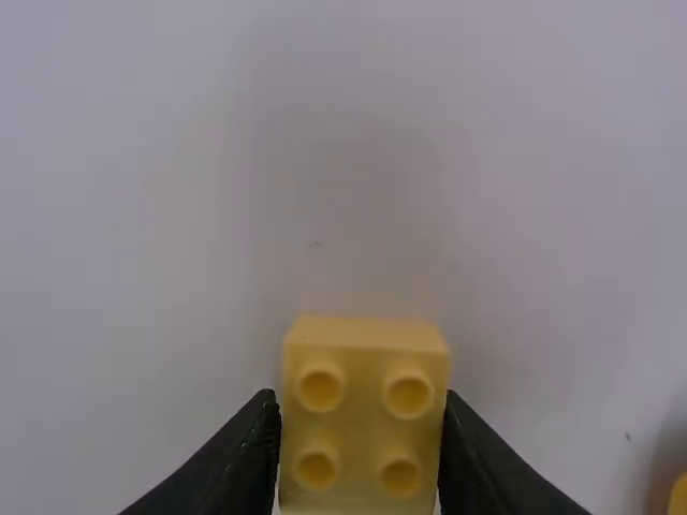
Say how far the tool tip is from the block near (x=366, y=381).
0.8 inches.
